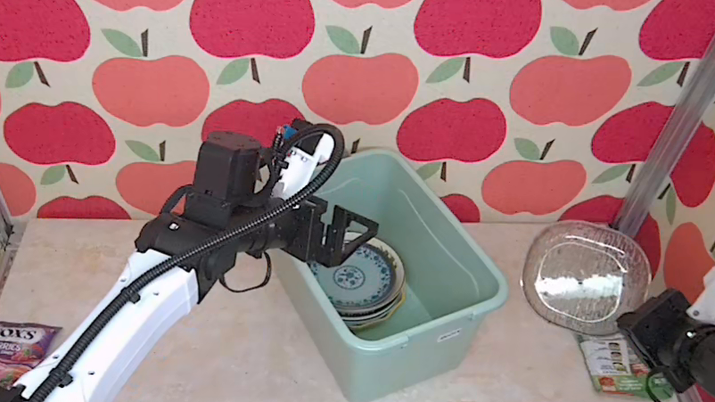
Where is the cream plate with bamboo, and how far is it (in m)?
(390, 312), 1.073 m
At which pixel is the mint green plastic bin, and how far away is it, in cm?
(453, 280), 98.7 cm
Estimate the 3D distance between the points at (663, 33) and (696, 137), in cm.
19.7
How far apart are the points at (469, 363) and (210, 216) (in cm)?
57.1
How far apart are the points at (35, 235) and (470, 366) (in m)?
0.82
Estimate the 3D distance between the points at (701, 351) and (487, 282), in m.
0.33
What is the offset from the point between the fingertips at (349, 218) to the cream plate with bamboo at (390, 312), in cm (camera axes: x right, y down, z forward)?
9.6, 12.5, 27.3
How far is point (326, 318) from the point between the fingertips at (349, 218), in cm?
14.5
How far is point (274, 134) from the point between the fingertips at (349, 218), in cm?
16.0
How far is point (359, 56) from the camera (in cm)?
102.3
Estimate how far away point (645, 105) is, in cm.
107.7
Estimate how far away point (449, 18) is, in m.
0.98
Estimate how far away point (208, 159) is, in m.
0.63
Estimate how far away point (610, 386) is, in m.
1.00
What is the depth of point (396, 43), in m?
1.00
